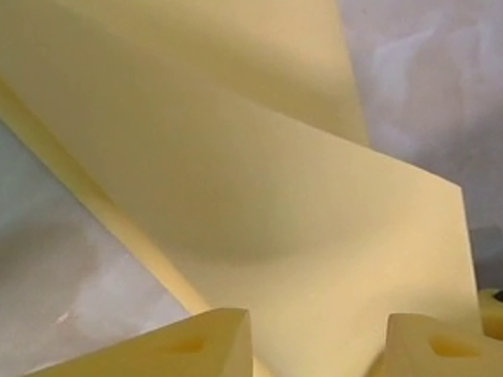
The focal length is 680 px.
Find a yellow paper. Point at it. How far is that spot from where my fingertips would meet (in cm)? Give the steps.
Where the fingertips would meet: pixel (322, 344), depth ≈ 9.4 cm
Yellow paper: pixel (217, 23), depth ≈ 12.6 cm
Forward = object depth − fingertip depth = 12.6 − 9.4 = 3.2 cm
Right of the fingertips ≈ -1.9 cm
Down from the fingertips ≈ -4.8 cm
Total distance = √(forward² + right² + down²) = √(3.2² + (-1.9)² + (-4.8)²) = 6.1 cm
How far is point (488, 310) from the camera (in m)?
0.149
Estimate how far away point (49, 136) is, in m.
0.108
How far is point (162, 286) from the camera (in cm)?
12.2
